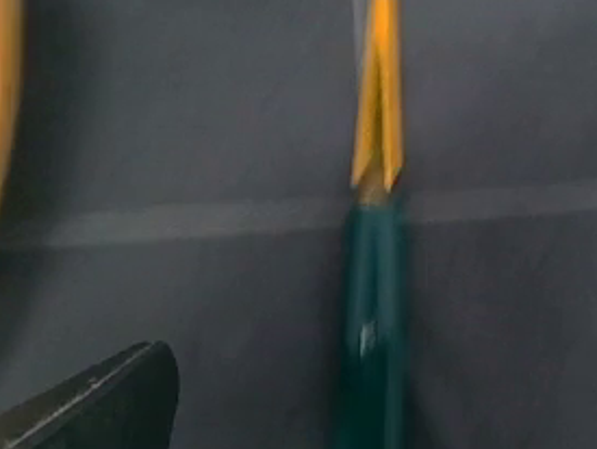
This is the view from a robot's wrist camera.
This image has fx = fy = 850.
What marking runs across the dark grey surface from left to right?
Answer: A lighter grey stripe or band runs across it.
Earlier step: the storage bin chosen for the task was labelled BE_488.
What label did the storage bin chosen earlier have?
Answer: BE_488
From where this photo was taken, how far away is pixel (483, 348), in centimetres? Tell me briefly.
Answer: About 16.6 centimeters from the camera.
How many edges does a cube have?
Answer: Twelve
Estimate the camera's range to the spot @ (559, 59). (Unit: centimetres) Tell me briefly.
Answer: Estimated at 16.9 centimeters.
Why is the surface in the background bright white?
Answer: It isn't bright white; the surface is dark grey.
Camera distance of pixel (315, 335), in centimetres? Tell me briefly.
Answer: It's 16.5 centimeters away.
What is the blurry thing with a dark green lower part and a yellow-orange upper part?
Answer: A long, slim two-toned tool-like object
